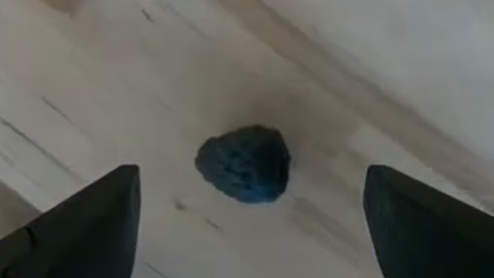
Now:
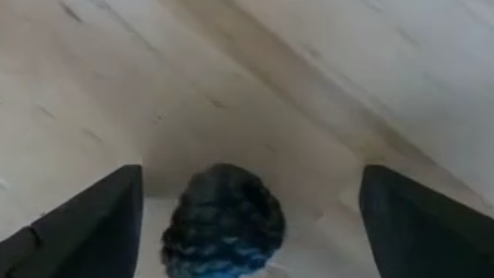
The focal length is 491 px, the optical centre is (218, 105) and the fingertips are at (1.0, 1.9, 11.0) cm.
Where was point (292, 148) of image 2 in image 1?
[309, 107]
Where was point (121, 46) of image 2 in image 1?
[184, 39]
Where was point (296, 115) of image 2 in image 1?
[311, 83]
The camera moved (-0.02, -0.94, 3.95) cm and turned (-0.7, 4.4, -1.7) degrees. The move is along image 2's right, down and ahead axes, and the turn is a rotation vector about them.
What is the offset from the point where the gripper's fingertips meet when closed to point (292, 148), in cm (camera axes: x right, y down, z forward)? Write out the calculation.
Same point in image 1: (309, 107)
Lens distortion: small
Corrected for the turn = (309, 107) rotated by (0.7, -4.4, 1.7) degrees = (270, 103)
Disparity in y = 103 - 148 = -45 px
Pixels from centre = 103 - 105 = -2 px
Depth = (focal length * move down - pixels from centre * move ahead) / disparity = (491 * (-0.94) - (-2) * 3.95) / (-45) = (-461.54 - (-7.9)) / (-45) = -453.64 / (-45) = 10.1 cm
Right of the camera = (x - centre x) * depth / focal length = (292 - 218) * 10.1 / 491 = 1.5 cm
Down from the camera = (y - centre y) * depth / focal length = (148 - 105) * 10.1 / 491 = 0.9 cm
Offset = (right, down, depth) - fingertips = (1.5, 0.9, 10.1) - (1.0, 1.9, 11.0) = (0.5, -1.0, -0.9) cm
Would the fingertips close on that exact spot? maybe
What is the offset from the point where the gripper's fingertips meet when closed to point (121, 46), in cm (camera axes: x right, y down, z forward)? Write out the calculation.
Same point in image 1: (184, 39)
Lens distortion: small
Corrected for the turn = (184, 39) rotated by (0.7, -4.4, 1.7) degrees = (148, 31)
Disparity in x = 148 - 121 = 27 px
Pixels from centre = 148 - 218 = -70 px
Depth = (focal length * move right - pixels from centre * move ahead) / disparity = (491 * (-0.02) - (-70) * 3.95) / 27 = (-9.82 - (-276.5)) / 27 = 266.68 / 27 = 9.9 cm
Right of the camera = (x - centre x) * depth / focal length = (121 - 218) * 9.9 / 491 = -2.0 cm
Down from the camera = (y - centre y) * depth / focal length = (46 - 105) * 9.9 / 491 = -1.2 cm
Offset = (right, down, depth) - fingertips = (-2.0, -1.2, 9.9) - (1.0, 1.9, 11.0) = (-3.0, -3.1, -1.1) cm
Would the fingertips close on that exact spot? no
